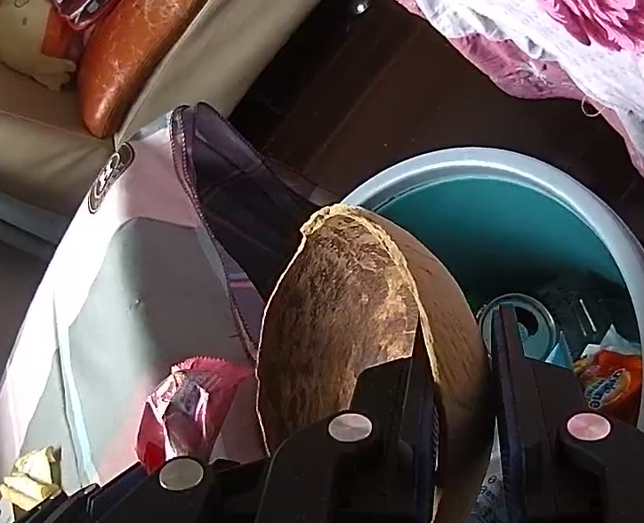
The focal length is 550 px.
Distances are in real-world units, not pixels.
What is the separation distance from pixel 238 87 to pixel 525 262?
0.909m

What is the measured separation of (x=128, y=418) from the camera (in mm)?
344

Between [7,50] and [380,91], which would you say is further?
[7,50]

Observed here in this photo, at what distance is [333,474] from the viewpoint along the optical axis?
74 mm

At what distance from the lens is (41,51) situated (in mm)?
1198

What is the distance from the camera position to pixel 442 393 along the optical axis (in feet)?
0.321

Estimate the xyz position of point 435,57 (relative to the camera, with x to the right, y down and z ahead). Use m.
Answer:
(0.207, -0.388, 0.973)

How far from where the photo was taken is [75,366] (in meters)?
0.444

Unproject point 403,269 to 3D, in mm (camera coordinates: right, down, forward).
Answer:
(17, 2, 116)

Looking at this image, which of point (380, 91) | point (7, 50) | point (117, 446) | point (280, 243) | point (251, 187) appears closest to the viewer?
point (117, 446)

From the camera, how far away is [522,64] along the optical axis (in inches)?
19.76

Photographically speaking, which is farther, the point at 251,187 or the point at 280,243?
the point at 280,243

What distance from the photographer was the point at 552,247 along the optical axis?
31.7cm

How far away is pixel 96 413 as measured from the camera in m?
0.387

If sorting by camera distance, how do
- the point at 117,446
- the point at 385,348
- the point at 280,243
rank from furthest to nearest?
1. the point at 280,243
2. the point at 117,446
3. the point at 385,348

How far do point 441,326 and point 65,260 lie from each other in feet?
1.743

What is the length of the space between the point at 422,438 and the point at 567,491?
0.025 meters

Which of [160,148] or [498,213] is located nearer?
[498,213]

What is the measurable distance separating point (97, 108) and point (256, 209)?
0.622m

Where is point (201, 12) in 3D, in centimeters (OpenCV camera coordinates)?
(-25.8, -46.9, 97.9)

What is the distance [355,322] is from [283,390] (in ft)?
0.109

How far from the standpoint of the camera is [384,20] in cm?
112.4

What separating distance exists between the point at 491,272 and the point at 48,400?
1.414 ft
